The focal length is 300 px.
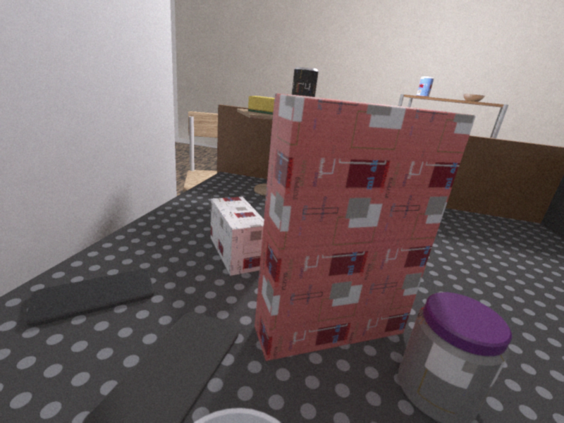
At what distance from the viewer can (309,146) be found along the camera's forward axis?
0.254m

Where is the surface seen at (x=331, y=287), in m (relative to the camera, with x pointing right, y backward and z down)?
(0.055, -0.328, 0.084)

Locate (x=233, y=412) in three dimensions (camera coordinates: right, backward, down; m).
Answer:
(-0.030, -0.183, 0.123)

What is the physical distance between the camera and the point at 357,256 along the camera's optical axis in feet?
1.055

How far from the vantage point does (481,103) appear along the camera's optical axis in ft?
5.424

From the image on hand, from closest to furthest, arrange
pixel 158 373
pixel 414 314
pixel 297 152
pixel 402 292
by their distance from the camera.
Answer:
pixel 297 152, pixel 158 373, pixel 402 292, pixel 414 314

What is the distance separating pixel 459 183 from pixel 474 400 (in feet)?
2.484

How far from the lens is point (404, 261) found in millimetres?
349

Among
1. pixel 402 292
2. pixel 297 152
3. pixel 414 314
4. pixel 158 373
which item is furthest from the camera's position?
pixel 414 314

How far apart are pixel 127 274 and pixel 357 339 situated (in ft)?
1.118

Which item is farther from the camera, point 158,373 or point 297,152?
point 158,373

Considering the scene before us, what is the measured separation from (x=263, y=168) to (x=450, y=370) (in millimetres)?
822

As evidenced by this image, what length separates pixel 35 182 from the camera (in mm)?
597

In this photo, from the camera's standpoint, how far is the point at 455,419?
0.286 m

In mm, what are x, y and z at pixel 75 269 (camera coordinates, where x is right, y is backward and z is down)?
(-318, -460, 90)

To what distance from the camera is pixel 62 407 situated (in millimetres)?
273

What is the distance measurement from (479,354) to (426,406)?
0.081 metres

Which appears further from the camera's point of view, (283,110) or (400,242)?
(400,242)

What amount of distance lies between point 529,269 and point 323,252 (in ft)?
1.843

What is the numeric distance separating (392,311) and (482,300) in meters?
0.225

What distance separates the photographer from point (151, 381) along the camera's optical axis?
0.973ft

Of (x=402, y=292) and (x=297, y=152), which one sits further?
(x=402, y=292)

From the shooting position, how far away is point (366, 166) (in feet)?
0.919
